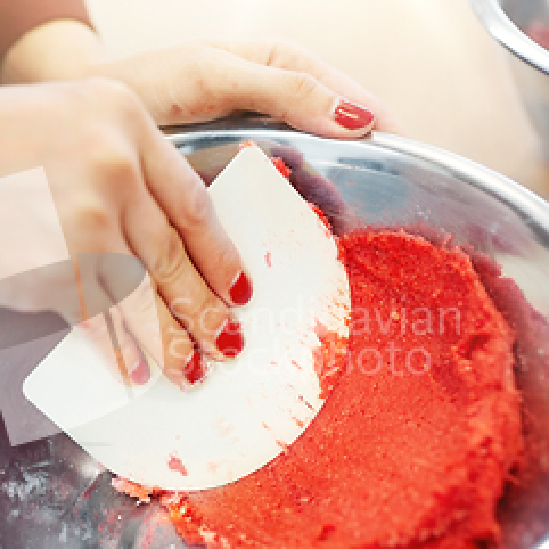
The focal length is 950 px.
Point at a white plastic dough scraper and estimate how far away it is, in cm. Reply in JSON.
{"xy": [233, 388], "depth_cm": 39.8}
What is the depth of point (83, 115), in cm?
31.9
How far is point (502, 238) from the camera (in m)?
0.37
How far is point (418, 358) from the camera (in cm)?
38.3
